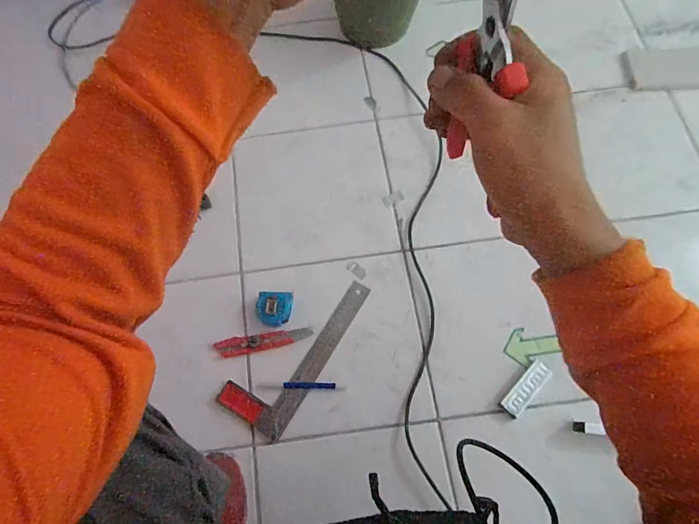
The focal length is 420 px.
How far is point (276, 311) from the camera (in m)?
0.72
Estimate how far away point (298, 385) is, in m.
0.72
